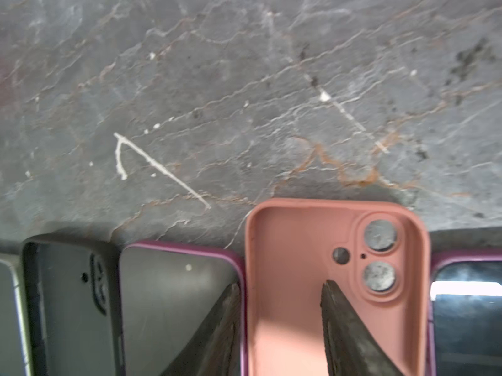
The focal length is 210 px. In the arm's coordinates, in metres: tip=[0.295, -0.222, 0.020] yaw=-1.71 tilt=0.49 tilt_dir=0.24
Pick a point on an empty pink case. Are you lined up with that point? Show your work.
Empty pink case: at (306, 233)
Going straight down, the gripper lands at: (283, 290)
Error right in the image ≈ 0.011 m
Error up in the image ≈ 0.027 m
Image right, in the arm's axes = (cos(yaw), sin(yaw)) = (cos(-1.71), sin(-1.71)) = (-0.139, -0.990)
Image up, in the arm's axes = (-sin(yaw), cos(yaw)) = (0.990, -0.139)
Move = error right × image right + error up × image up = 0.011 × (-0.139, -0.990) + 0.027 × (0.990, -0.139) = (0.025, -0.015) m
Goal = tip + move = (0.295, -0.222) + (0.025, -0.015) = (0.320, -0.237) m
Length of the move = √(0.025² + (-0.015)²) = 0.029 m
Lined up (within 0.02 m)? 0.029 ≥ 0.02, so no
